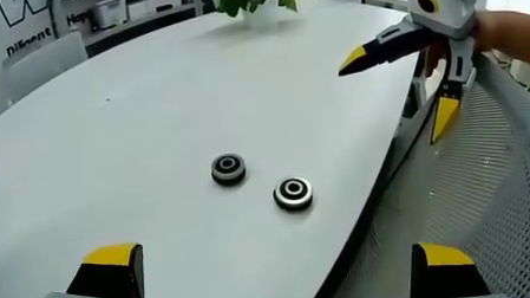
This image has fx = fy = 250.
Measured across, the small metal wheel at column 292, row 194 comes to 4.2 centimeters.
